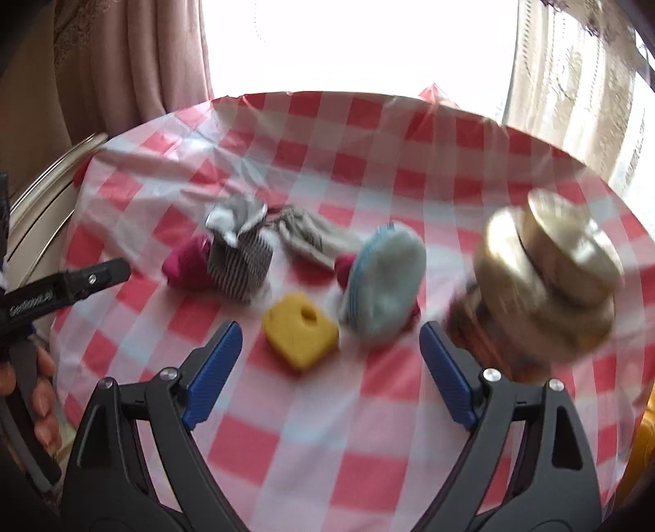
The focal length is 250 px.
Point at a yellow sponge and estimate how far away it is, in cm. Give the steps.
Pixel: (300, 337)
Edges: (275, 351), (323, 311)
Size in the image = sqrt((323 - 275)^2 + (351 - 311)^2) = 62 px
True size ≈ 5.7 cm
Distance from the camera = focal length * true size / size in the image = 250 * 5.7 / 62 = 23.0 cm
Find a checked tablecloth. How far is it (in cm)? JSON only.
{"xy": [310, 450], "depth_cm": 16.3}
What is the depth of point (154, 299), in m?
0.268
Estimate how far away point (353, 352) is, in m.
0.230
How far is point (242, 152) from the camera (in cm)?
42.5
